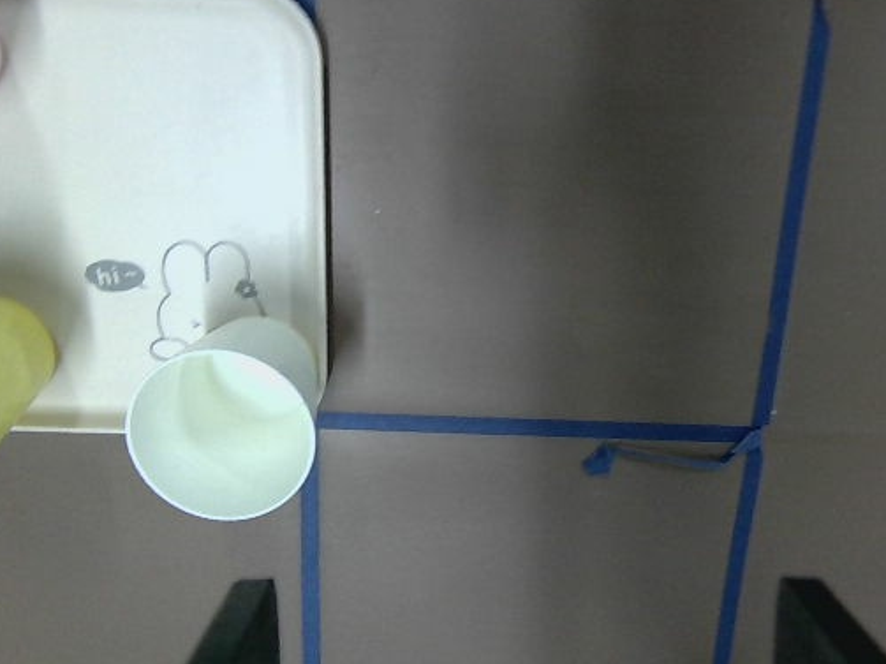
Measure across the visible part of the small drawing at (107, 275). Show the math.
Actual size ≈ 2.8 cm
Opposite edges: (85, 275), (143, 275)
Size in pixels = 143 − 85 = 58 px
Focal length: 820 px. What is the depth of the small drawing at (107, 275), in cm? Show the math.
Depth = focal length × actual size / size in pixels = 820 × 2.8 / 58 = 39.6 cm
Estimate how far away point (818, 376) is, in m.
0.433
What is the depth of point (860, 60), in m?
0.388
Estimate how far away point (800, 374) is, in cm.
43.2
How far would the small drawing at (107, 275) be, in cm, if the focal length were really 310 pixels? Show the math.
Depth = focal length × actual size / size in pixels = 310 × 2.8 / 58 = 15.0 cm
